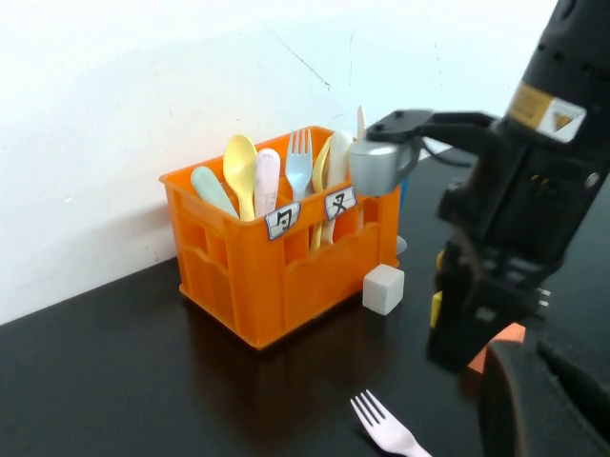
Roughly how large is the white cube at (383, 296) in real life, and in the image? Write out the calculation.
Physical size ≈ 4.9 cm
Endpoints: (383, 265), (383, 314)
Apparent size = 314 - 265 = 49 px
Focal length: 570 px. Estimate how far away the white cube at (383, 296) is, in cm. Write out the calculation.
Depth = focal length * physical size / apparent size = 570 * 4.9 / 49 = 57.0 cm
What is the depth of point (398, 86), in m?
0.83
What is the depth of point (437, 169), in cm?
87.4
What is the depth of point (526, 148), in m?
0.27
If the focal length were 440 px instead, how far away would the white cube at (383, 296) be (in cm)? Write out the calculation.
Depth = focal length * physical size / apparent size = 440 * 4.9 / 49 = 44.0 cm
